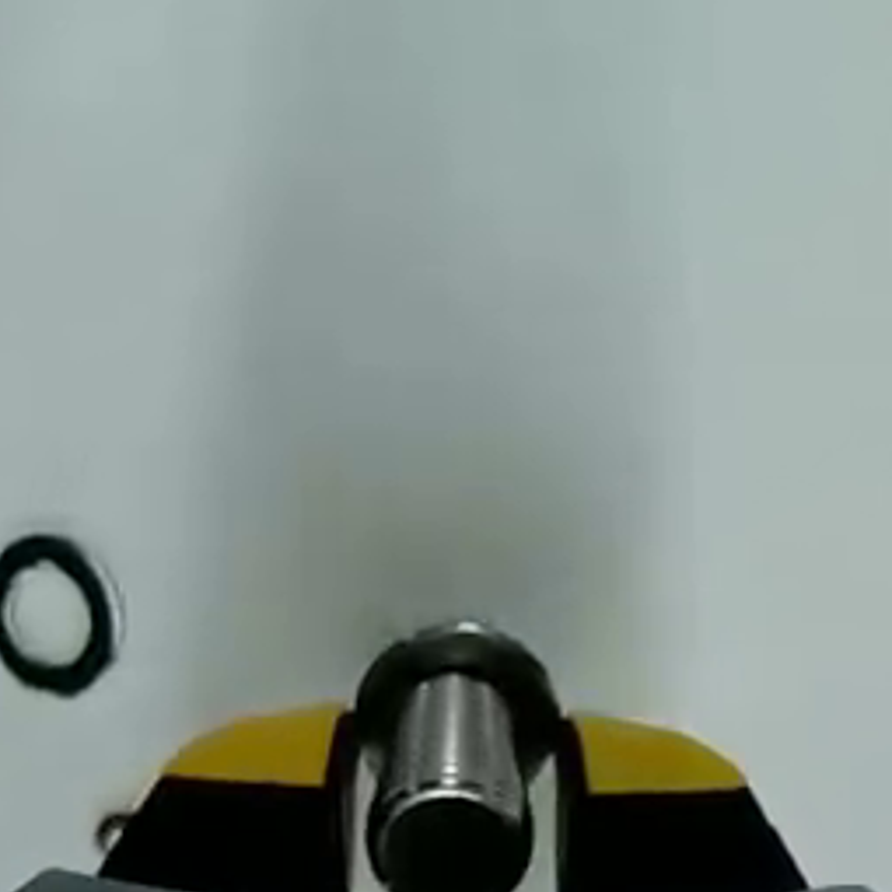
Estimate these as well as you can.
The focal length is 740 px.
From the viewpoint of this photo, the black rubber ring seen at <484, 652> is 5.1 inches away.
